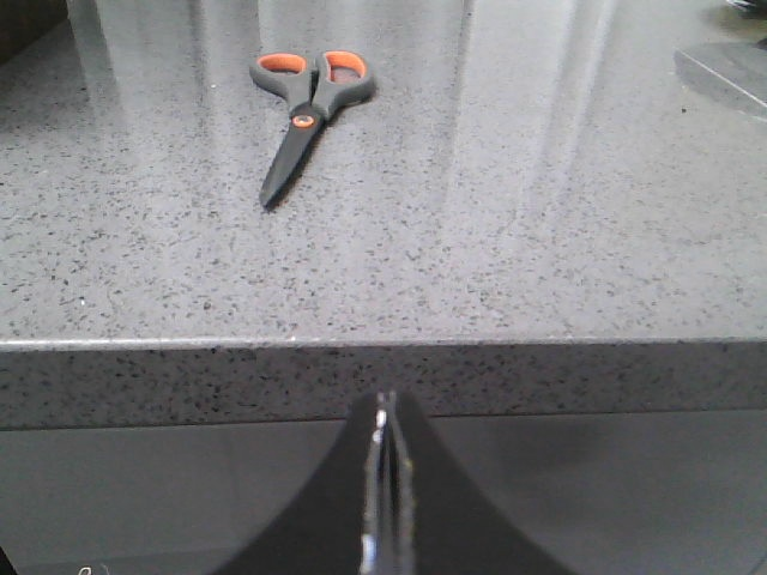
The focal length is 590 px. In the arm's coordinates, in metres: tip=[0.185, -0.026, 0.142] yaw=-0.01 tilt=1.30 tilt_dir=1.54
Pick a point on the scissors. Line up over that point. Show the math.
Scissors: pixel (315, 96)
Where the gripper would land: (386, 542)
Offset right in the image ~ -0.035 m
Offset up in the image ~ 0.260 m
Image right, in the arm's axes = (cos(yaw), sin(yaw)) = (cos(-0.01), sin(-0.01)) = (1.000, -0.010)
Image up, in the arm's axes = (-sin(yaw), cos(yaw)) = (0.010, 1.000)
Move = offset right * image right + offset up * image up = -0.035 * (1.000, -0.010) + 0.260 * (0.010, 1.000) = (-0.032, 0.260) m
Goal = tip + move = (0.185, -0.026) + (-0.032, 0.260) = (0.153, 0.234) m
Distance to move = sqrt((-0.032)**2 + 0.260**2) = 0.262 m
Already lined up (within 0.02 m)? 0.262 >= 0.02, so no
